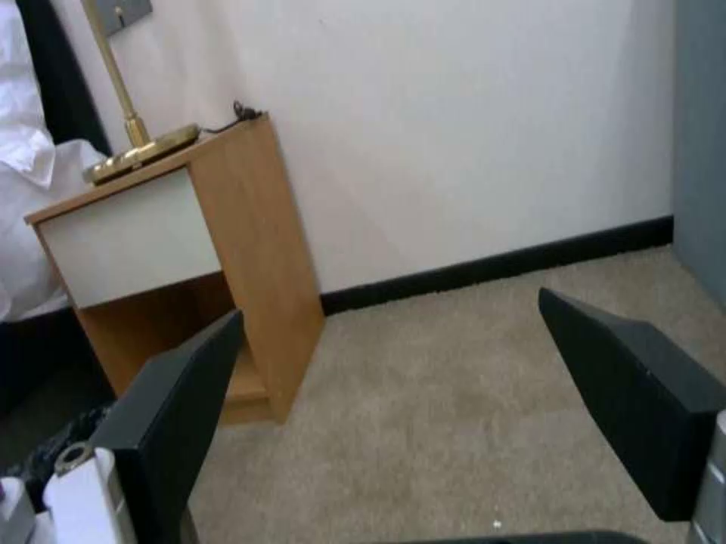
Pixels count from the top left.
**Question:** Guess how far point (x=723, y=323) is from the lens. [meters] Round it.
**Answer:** 0.61m

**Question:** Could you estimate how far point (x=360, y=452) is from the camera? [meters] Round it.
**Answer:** 0.65m

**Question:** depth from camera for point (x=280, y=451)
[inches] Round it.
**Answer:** 28in

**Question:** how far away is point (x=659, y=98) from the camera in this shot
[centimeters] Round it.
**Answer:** 73cm

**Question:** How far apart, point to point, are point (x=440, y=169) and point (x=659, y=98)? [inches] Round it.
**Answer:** 17in

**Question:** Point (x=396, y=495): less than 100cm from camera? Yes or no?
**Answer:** yes

